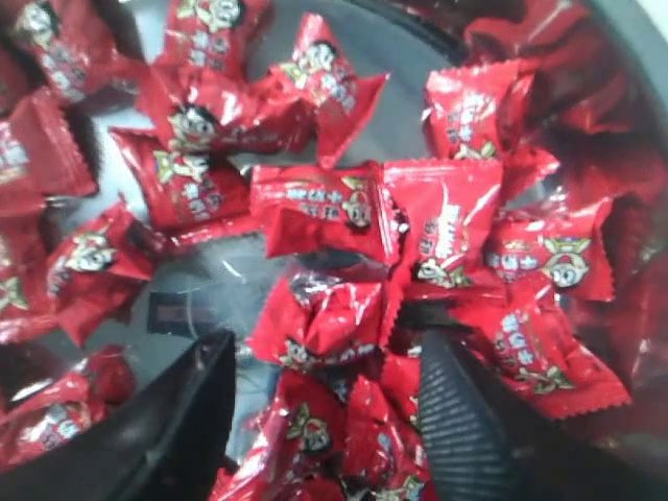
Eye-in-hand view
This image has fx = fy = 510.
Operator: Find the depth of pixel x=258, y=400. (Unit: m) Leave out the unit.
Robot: 0.149
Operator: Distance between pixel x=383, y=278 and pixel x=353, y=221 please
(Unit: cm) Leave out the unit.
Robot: 1.9
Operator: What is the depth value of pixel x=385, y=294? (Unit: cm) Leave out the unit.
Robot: 13.7
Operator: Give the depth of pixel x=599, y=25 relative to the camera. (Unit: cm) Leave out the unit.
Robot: 11.0
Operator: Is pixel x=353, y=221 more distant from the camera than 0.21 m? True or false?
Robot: False.
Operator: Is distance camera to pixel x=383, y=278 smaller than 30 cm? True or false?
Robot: True.
